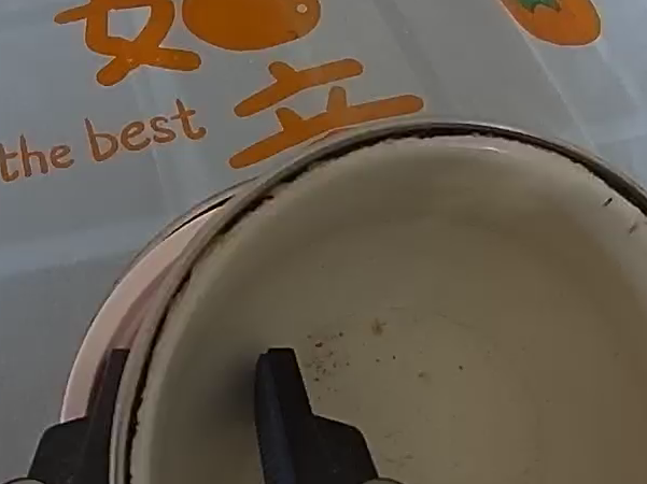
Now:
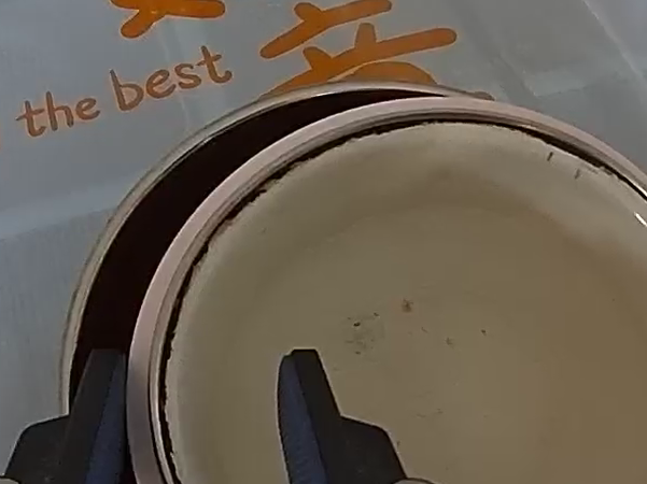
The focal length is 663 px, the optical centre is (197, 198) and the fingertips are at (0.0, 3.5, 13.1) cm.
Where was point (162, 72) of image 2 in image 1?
[136, 124]
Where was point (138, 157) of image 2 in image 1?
[111, 210]
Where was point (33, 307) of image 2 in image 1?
[7, 353]
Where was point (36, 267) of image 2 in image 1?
[9, 314]
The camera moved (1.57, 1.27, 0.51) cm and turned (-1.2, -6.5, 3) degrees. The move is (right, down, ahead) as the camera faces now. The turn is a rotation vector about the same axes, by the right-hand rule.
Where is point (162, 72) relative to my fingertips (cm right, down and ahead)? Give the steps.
In image 1: (136, 124)
Lens distortion: small
Without the rotation = (136, 124) rotated by (1.2, 6.5, -3) degrees = (207, 112)
Shift in x = 207 - 162 = 45 px
Pixels from centre = 207 - 197 = 10 px
Depth = (focal length · move right - pixels from centre · move ahead) / shift = (663 · 1.57 - 10 · 0.51) / 45 = (1040.91 - 5.1) / 45 = 1035.81 / 45 = 23.0 cm
Right of the camera = (x - centre x) · depth / focal length = (162 - 197) · 23.0 / 663 = -1.2 cm
Down from the camera = (y - centre y) · depth / focal length = (72 - 198) · 23.0 / 663 = -4.4 cm
Offset = (right, down, depth) - fingertips = (-1.2, -4.4, 23.0) - (0.0, 3.5, 13.1) = (-1.2, -7.9, 9.9) cm
Is that point where the fingertips would close? no
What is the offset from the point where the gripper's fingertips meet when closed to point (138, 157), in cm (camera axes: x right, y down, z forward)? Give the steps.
In image 1: (111, 210)
Lens distortion: small
Without the rotation = (111, 210) rotated by (1.2, 6.5, -3) degrees = (187, 199)
Shift in x = 187 - 138 = 49 px
Pixels from centre = 187 - 197 = -10 px
Depth = (focal length · move right - pixels from centre · move ahead) / shift = (663 · 1.57 - (-10) · 0.51) / 49 = (1040.91 - (-5.1)) / 49 = 1046.01 / 49 = 21.3 cm
Right of the camera = (x - centre x) · depth / focal length = (138 - 197) · 21.3 / 663 = -1.9 cm
Down from the camera = (y - centre y) · depth / focal length = (157 - 198) · 21.3 / 663 = -1.3 cm
Offset = (right, down, depth) - fingertips = (-1.9, -1.3, 21.3) - (0.0, 3.5, 13.1) = (-1.9, -4.8, 8.2) cm
Is that point where the fingertips would close? no
